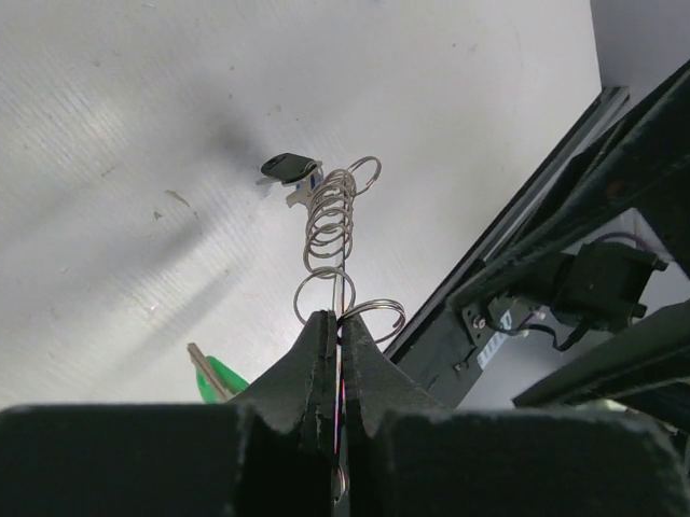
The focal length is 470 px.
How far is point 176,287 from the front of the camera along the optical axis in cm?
29.7

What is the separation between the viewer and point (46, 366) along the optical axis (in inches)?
10.26

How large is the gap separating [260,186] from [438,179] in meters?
0.182

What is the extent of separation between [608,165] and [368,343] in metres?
0.076

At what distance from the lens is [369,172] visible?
37.6cm

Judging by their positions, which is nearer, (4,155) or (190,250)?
(4,155)

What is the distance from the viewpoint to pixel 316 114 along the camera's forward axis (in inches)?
13.12

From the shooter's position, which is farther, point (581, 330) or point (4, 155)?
point (581, 330)

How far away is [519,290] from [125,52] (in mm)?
436

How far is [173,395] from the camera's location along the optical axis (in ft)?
1.027

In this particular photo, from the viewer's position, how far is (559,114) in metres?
0.535

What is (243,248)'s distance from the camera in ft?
1.052

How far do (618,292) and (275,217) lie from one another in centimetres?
33.2

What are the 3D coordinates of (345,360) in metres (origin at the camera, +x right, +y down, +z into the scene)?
(0.000, 0.022, 0.100)

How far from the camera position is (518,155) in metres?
0.501

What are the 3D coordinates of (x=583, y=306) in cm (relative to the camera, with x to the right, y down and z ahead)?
(23.4, 4.7, 45.6)

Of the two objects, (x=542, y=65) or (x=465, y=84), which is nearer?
(x=465, y=84)
